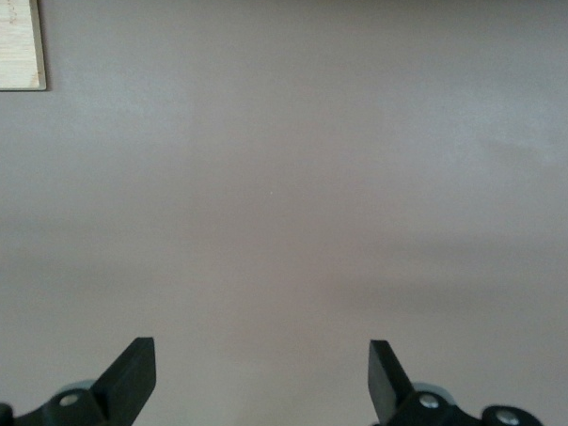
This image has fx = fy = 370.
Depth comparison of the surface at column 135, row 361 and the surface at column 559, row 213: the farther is the surface at column 559, row 213.
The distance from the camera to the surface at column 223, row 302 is 61.1 cm.
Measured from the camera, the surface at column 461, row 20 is 53.4 cm away.
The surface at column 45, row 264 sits 60.1 cm from the camera.
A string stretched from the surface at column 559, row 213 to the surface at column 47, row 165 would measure 82.5 cm.
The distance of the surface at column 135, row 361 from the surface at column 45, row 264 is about 58.1 cm.
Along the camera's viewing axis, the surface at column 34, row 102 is 55.7 cm out.
